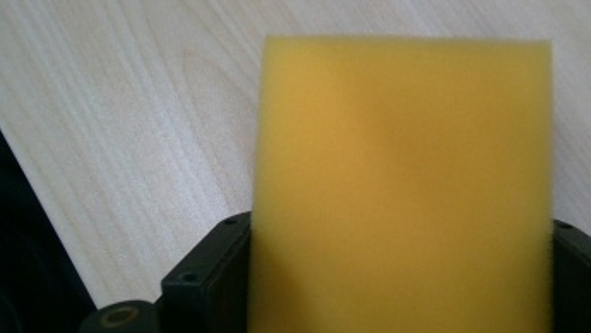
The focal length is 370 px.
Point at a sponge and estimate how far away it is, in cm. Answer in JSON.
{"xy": [403, 213], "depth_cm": 8.1}
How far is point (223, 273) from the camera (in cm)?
7.0
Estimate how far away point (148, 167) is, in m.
0.126
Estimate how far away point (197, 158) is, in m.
0.125
